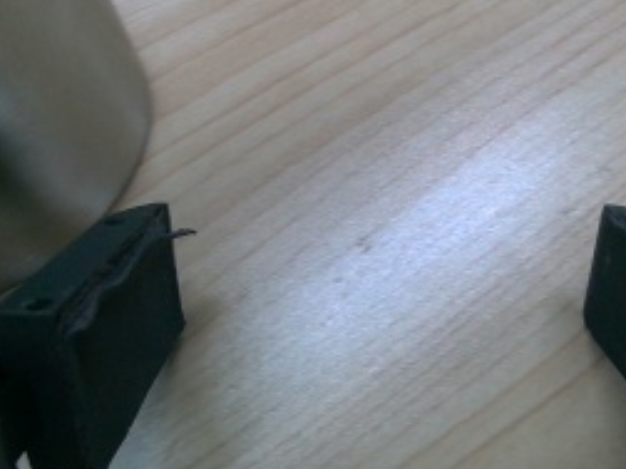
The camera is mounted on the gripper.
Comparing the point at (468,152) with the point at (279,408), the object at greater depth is the point at (468,152).
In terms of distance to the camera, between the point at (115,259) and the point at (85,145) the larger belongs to the point at (85,145).
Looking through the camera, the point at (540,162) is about 116 mm away.
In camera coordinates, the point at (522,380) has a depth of 96 mm.
